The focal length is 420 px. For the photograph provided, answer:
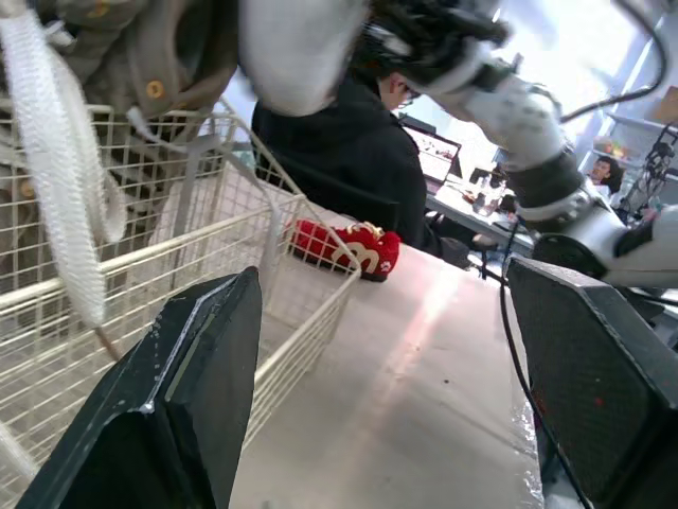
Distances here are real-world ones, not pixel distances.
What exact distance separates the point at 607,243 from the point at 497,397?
0.180m

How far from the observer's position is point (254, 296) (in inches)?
3.76

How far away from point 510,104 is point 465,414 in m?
0.269

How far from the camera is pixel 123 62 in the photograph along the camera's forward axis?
22.3 cm

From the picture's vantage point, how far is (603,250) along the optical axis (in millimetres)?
351

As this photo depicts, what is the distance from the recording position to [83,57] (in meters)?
0.201

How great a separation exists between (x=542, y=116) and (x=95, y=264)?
31.9 cm

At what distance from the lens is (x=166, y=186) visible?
0.272 metres

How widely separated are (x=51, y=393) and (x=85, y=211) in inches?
5.95

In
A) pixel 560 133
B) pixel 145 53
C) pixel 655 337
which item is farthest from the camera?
pixel 560 133

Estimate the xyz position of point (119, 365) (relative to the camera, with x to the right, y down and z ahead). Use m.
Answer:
(-0.033, 0.016, 0.062)

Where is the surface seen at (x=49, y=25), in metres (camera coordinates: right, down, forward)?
(-0.119, -0.092, 0.167)

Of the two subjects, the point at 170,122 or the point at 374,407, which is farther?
the point at 374,407

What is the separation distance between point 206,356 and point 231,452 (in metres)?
0.022

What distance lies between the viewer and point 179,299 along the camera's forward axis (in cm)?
7.5

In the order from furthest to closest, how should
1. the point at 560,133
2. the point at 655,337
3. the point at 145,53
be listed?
the point at 560,133
the point at 145,53
the point at 655,337

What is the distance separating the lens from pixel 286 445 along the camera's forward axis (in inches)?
11.17

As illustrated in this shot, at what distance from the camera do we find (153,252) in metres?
0.193

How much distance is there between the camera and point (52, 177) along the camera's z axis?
152 millimetres

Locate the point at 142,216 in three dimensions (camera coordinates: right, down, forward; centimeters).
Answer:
(-12.9, -2.5, 26.8)

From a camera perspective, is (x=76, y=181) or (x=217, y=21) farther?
(x=217, y=21)

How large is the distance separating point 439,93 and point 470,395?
281mm
